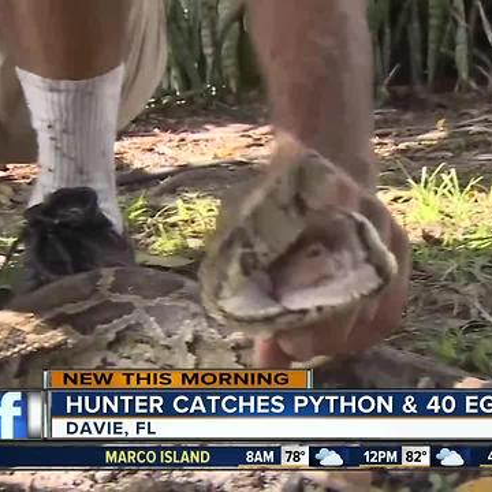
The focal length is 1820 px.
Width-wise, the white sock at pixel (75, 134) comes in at 0.1 meters.
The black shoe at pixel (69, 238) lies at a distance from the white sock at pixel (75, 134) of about 0.1 meters.
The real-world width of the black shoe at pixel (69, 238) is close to 0.1 meters.
